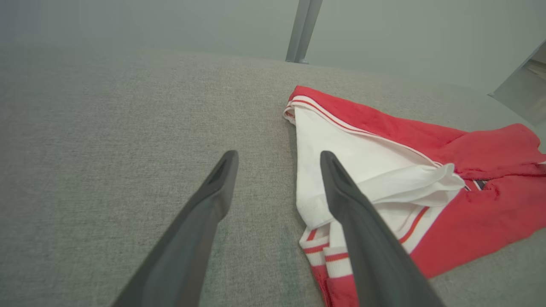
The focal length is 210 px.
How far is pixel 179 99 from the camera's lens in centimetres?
22.8

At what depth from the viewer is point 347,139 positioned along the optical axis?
0.214 metres

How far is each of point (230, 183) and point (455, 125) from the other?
1.240 feet

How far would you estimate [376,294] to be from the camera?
55 millimetres

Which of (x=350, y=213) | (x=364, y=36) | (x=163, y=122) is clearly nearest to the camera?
(x=350, y=213)

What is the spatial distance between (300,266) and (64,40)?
2.559 ft

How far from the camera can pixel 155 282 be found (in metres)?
0.050

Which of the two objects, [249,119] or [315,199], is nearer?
[315,199]

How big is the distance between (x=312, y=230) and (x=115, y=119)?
0.202 meters

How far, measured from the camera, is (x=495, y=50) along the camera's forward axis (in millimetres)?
765

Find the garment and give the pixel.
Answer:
[481, 221]

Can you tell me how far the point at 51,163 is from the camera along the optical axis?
0.502ft

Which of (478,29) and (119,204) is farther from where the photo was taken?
(478,29)

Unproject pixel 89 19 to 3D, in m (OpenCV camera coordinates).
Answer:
(-0.465, -0.324, 0.501)

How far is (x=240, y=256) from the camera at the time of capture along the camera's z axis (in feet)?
0.452

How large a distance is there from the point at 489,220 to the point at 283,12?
0.612 meters

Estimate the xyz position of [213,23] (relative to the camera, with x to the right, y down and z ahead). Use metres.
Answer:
(-0.161, -0.337, 0.561)

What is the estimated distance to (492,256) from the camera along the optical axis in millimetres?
174
